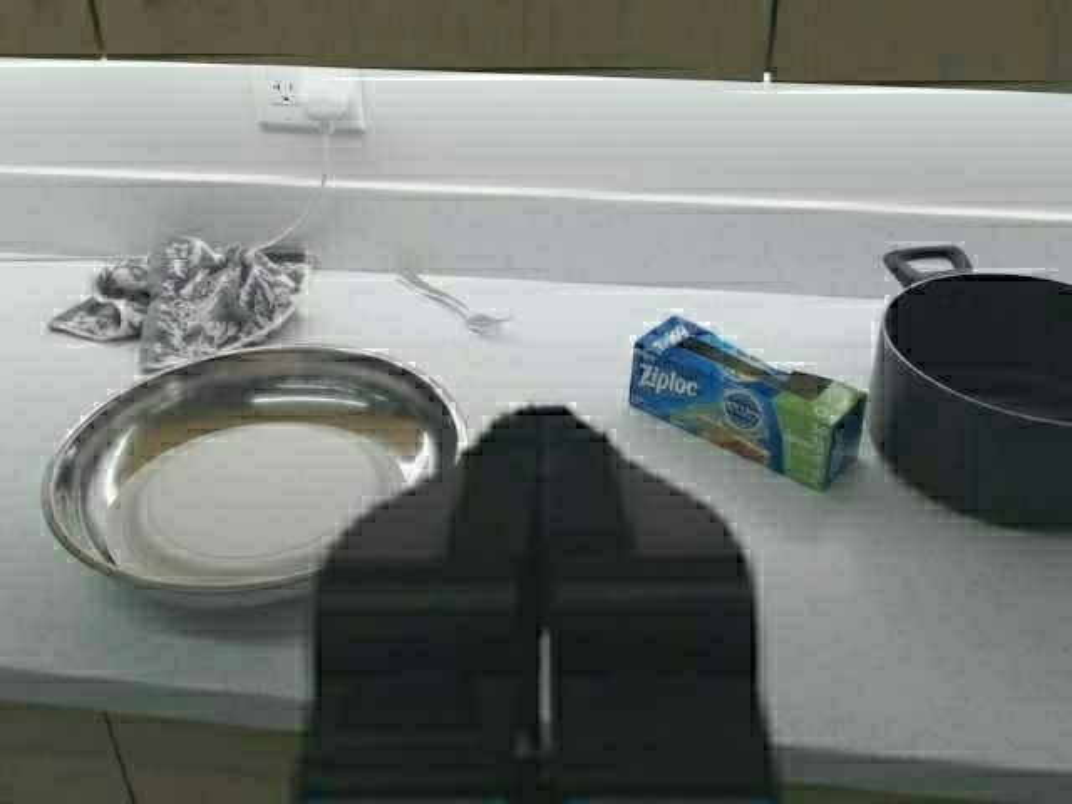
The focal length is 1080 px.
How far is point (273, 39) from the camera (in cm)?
68.0
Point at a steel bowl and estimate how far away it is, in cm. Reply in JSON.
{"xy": [365, 394], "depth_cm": 85.5}
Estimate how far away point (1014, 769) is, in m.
0.607
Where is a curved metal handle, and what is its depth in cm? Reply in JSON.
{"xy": [898, 260], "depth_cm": 94.6}
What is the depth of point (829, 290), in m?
1.074
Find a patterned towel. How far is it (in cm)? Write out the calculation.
Pixel: (195, 302)
Opposite edges: (67, 332), (308, 264)
Apparent size = √((308 - 67)² + (332 - 264)²) = 250 px
Actual size ≈ 23.4 cm
Depth = focal length · actual size / apparent size = 1080 · 23.4 / 250 = 101.1 cm
